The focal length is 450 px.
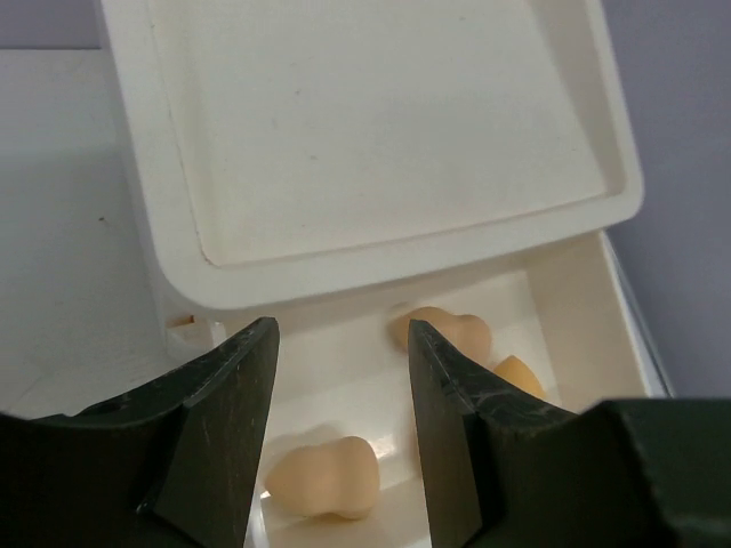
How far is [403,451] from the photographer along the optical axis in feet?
0.871

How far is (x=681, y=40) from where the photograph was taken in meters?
0.544

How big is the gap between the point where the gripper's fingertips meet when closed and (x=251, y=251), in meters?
0.052

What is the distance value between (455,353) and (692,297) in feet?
2.100

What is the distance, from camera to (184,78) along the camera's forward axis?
0.586 feet

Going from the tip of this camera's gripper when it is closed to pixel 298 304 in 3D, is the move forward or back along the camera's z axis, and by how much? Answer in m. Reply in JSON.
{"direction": "forward", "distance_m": 0.028}

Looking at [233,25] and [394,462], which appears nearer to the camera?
[233,25]

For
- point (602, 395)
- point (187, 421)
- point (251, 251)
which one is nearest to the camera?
point (187, 421)

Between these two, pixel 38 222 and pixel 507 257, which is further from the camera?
pixel 38 222

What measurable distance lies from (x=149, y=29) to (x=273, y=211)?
78mm

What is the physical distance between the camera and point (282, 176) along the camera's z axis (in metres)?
0.190

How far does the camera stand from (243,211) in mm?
179

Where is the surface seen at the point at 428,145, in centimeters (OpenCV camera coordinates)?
(3.6, -6.7, 22.4)

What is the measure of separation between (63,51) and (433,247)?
16.22 inches

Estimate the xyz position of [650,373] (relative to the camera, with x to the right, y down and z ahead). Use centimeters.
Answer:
(38.6, 12.5, 58.3)

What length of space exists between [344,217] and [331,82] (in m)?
0.067

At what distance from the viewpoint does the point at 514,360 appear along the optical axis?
28.6cm

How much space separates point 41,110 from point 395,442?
0.401 m

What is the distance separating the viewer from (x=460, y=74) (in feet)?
0.805

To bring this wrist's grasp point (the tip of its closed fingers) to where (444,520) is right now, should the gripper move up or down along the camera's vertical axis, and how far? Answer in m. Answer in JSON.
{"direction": "down", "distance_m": 0.030}

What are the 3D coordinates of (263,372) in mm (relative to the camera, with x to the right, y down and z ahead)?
(-27, 27, 129)

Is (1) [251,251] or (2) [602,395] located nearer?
(1) [251,251]

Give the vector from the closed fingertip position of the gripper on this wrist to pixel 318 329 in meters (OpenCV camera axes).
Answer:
(-0.017, 0.013, 0.112)

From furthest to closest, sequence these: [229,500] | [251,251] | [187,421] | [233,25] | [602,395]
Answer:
[602,395] > [233,25] > [251,251] > [229,500] > [187,421]

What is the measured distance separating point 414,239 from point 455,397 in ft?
0.409

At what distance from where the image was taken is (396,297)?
0.936 ft

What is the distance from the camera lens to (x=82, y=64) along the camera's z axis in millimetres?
407
